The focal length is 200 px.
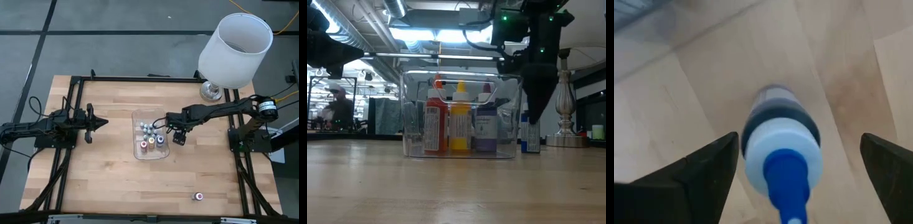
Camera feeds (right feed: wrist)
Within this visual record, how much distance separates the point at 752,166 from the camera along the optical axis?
7.5 cm

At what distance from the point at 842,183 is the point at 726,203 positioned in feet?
0.339

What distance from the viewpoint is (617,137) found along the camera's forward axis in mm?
168

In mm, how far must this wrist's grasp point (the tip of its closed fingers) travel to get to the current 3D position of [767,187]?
39

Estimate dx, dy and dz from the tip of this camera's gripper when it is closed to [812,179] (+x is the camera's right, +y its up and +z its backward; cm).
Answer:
(-0.3, -0.7, 3.3)

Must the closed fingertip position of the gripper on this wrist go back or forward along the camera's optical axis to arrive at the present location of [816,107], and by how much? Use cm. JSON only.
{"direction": "forward", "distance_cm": 5.3}

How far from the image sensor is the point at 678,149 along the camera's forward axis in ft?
0.556

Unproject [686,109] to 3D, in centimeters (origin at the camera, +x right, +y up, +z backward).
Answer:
(-5.9, 0.2, -16.3)

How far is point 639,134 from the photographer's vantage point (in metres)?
0.168

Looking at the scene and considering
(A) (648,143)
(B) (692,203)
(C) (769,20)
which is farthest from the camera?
(A) (648,143)

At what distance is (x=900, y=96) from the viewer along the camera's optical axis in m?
0.157

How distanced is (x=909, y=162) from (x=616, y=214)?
0.086 metres

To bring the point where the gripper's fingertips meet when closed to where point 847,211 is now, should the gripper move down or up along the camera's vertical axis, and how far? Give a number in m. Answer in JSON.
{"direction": "down", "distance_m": 0.074}

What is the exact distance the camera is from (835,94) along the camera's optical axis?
15.8 cm

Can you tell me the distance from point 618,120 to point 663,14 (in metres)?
0.087

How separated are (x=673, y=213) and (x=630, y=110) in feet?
0.435

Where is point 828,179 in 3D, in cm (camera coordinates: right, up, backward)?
(5.8, -6.0, -17.4)

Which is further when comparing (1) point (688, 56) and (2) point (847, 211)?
(2) point (847, 211)

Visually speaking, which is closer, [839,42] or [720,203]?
[720,203]

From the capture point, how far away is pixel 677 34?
0.151m

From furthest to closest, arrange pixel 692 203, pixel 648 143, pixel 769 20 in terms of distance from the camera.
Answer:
pixel 648 143 > pixel 769 20 > pixel 692 203

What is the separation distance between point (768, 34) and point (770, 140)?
0.337 feet

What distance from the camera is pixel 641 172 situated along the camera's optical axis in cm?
17.4

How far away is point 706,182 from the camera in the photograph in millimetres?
75

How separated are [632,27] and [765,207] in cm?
17.5

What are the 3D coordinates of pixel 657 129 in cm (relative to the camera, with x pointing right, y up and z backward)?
(-8.2, -1.4, -16.7)
